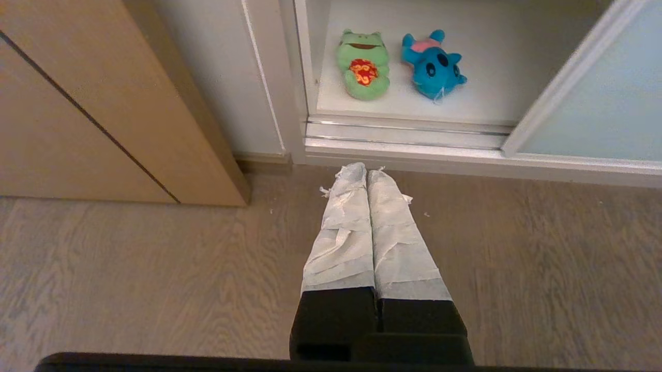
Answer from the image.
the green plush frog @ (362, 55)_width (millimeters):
116
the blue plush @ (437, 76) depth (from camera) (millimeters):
734
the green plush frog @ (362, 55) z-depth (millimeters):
769
